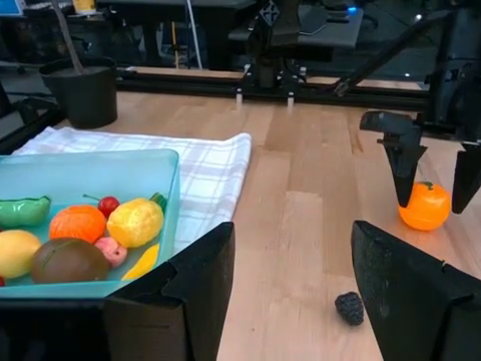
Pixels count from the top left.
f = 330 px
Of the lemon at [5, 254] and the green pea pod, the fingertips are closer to the lemon.
